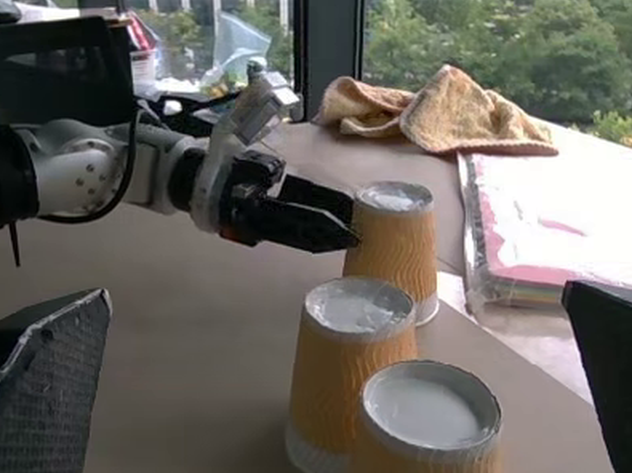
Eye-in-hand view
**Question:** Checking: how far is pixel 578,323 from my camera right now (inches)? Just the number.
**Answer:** 3.9

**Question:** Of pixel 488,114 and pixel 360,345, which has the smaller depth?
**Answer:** pixel 360,345

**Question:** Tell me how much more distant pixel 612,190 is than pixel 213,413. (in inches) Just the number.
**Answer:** 9.3

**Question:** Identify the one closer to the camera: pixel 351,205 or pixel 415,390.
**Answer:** pixel 415,390

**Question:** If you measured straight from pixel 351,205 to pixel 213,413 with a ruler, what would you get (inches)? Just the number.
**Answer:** 6.1

